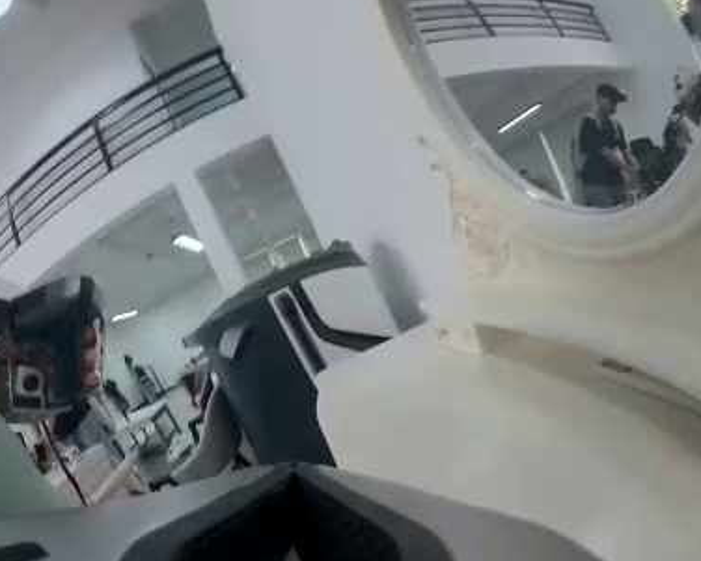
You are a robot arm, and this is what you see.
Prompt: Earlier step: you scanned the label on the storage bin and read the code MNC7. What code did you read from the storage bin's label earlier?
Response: MNC7

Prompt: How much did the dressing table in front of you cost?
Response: Can't tell its price from the photo.

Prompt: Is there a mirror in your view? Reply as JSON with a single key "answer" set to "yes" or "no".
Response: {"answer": "yes"}

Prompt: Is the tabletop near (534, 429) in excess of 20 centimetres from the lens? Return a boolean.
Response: true

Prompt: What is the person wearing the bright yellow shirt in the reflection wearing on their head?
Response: A dark cap, but the shirt is dark, not yellow.

